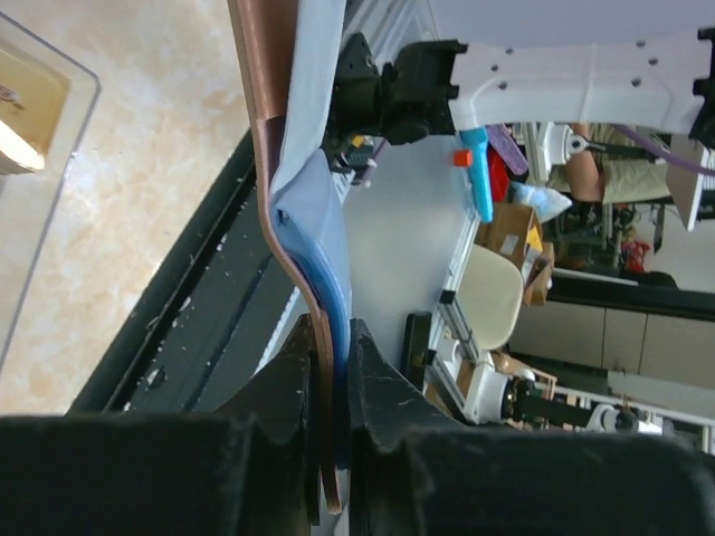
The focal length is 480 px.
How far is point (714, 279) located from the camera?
4.108 meters

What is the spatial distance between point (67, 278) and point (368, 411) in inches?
11.78

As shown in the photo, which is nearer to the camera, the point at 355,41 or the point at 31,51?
the point at 31,51

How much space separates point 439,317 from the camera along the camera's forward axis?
90.4 centimetres

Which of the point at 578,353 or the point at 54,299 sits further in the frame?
the point at 578,353

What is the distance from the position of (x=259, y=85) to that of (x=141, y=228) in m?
0.296

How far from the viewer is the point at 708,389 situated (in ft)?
13.808

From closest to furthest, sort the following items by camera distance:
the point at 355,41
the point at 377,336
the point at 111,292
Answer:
the point at 111,292 < the point at 355,41 < the point at 377,336

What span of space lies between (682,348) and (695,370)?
0.215 m

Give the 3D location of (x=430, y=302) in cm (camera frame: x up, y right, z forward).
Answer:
(-6.2, 13.1, 88.3)

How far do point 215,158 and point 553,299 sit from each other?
4515 mm

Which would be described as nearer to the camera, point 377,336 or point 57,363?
point 57,363

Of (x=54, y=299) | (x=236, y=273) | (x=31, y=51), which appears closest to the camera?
(x=31, y=51)

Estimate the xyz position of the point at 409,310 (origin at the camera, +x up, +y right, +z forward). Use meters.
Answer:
(-0.070, 0.084, 0.796)

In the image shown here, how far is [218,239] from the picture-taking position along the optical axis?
0.424 metres

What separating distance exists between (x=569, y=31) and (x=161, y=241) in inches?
25.64

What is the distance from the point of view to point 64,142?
11.66 inches

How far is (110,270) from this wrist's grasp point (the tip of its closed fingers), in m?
0.251

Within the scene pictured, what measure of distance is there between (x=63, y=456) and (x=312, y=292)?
7.4cm

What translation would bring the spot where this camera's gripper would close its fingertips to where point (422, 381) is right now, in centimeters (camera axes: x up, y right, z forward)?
(-16.8, 11.5, 65.5)

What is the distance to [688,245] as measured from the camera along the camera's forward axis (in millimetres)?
4282

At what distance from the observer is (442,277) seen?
929mm

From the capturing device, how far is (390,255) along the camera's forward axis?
720mm

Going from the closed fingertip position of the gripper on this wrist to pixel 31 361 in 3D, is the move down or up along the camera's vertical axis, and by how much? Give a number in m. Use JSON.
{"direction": "down", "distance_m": 0.040}

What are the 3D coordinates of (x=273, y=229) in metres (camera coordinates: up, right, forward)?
(0.008, -0.017, 0.097)

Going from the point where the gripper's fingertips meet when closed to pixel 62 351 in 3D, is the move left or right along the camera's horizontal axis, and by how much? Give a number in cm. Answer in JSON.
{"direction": "left", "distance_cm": 18.8}

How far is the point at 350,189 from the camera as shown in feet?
1.976
